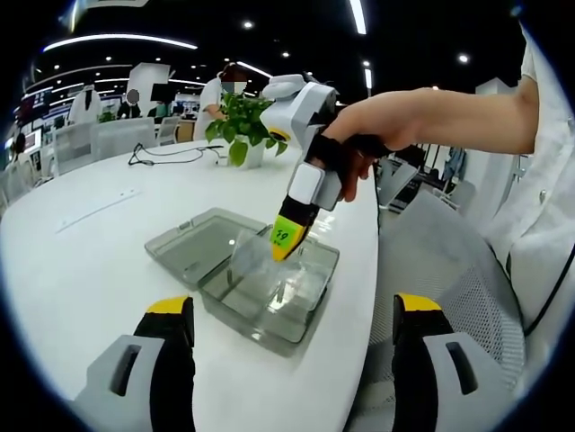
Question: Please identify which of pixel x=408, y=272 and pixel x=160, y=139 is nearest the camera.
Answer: pixel x=408, y=272

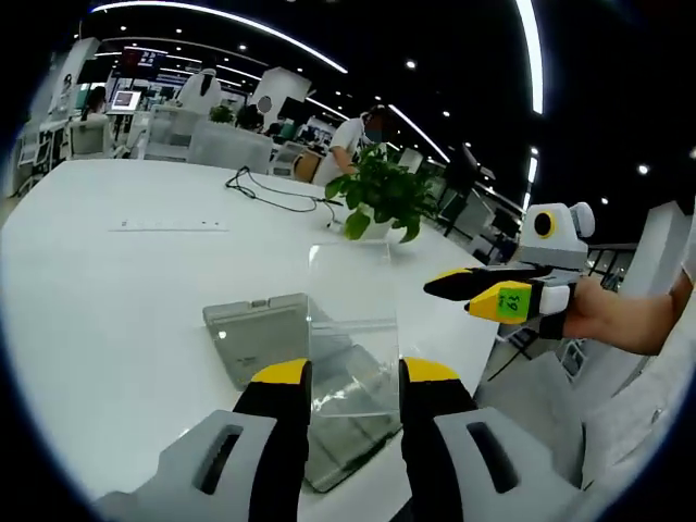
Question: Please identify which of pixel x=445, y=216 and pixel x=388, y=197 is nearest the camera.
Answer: pixel x=388, y=197

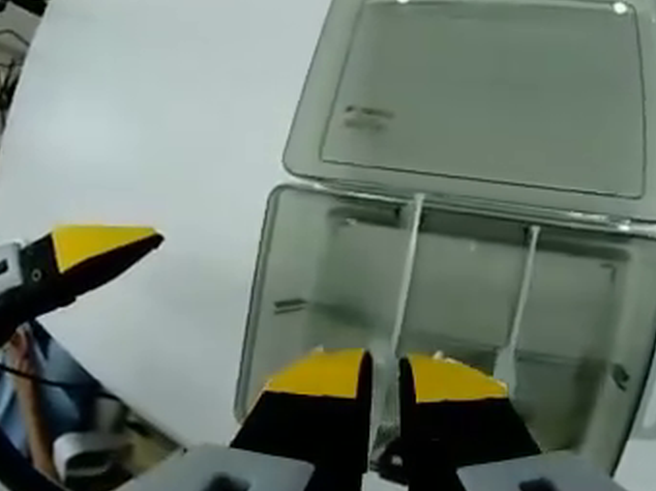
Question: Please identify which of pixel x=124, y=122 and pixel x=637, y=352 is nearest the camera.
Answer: pixel x=637, y=352

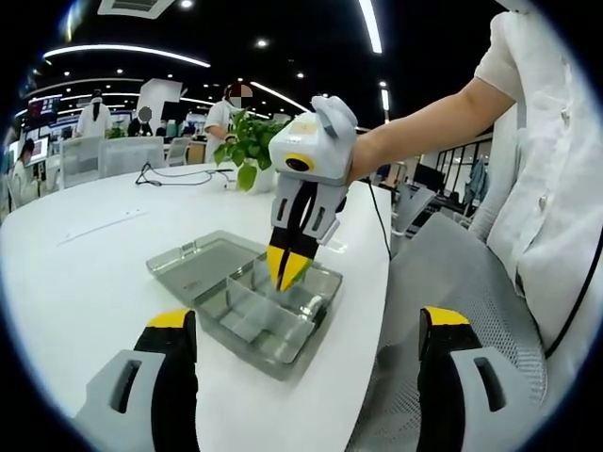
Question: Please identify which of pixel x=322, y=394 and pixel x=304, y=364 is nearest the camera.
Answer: pixel x=322, y=394

